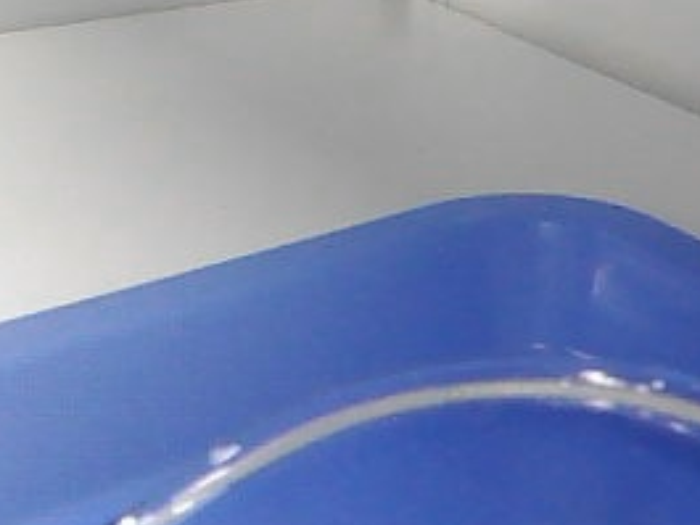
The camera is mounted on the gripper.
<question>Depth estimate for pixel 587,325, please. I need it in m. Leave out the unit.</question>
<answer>0.271</answer>
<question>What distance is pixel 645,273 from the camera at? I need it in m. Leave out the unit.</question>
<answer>0.263</answer>
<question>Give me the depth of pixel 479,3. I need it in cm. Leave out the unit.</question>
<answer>53.4</answer>
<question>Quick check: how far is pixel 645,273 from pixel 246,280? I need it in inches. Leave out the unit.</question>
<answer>3.2</answer>
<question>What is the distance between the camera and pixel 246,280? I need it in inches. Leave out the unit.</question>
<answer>10.0</answer>
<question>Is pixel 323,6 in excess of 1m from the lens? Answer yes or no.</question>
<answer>No</answer>
